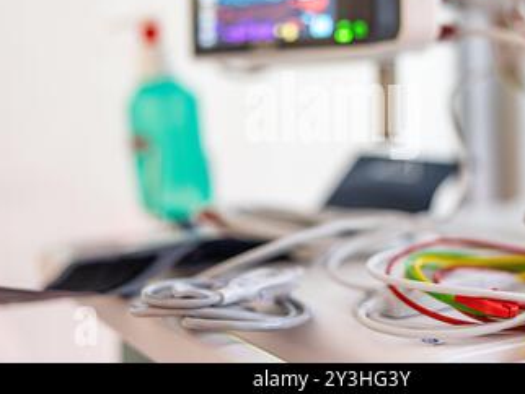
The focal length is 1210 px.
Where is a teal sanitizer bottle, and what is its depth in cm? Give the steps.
Position in the image: (167, 140)
Edges: (147, 21), (181, 223)
Size in pixels = √((181 - 147)² + (223 - 21)²) = 205 px
True size ≈ 24.4 cm
Depth = focal length · true size / size in pixels = 1210 · 24.4 / 205 = 144.0 cm
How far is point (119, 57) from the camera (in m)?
1.584
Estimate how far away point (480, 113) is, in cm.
172.5
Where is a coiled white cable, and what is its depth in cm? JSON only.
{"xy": [450, 334], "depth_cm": 86.3}
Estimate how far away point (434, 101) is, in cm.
189.4
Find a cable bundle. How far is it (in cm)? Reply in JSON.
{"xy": [491, 306], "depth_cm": 88.1}
